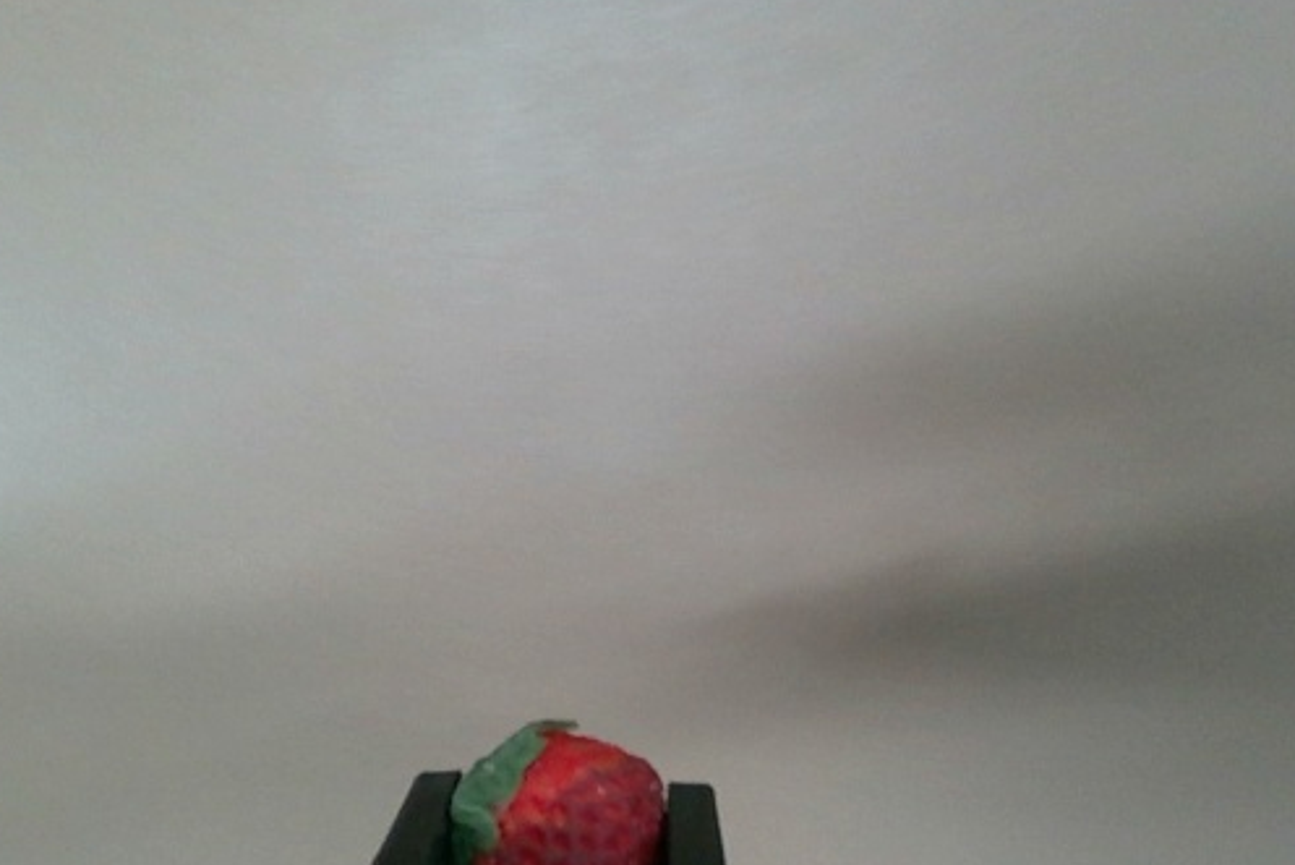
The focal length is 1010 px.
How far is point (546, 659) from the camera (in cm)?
29.1
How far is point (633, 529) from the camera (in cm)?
27.6
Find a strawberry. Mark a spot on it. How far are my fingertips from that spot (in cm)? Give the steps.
Where the fingertips would meet: pixel (569, 840), depth ≈ 16.4 cm
Strawberry: pixel (557, 819), depth ≈ 13.5 cm
Forward = object depth - fingertip depth = 13.5 - 16.4 = -2.9 cm
Right of the fingertips ≈ 0.0 cm
Down from the fingertips ≈ -1.3 cm
Straight-line distance = √(forward² + right² + down²) = √((-2.9)² + 0.0² + (-1.3)²) = 3.2 cm
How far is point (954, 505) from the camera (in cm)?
25.5
